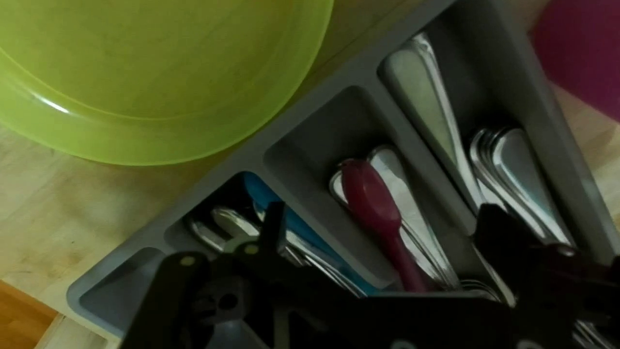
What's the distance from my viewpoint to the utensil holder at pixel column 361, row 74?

14.7 cm.

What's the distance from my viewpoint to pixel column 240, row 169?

16.2 cm.

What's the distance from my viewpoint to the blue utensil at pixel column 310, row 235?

18.7 cm.

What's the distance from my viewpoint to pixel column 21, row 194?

20.7 cm.

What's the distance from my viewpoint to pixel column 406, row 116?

17.8 cm.

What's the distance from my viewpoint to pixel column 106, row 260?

18.1 cm.

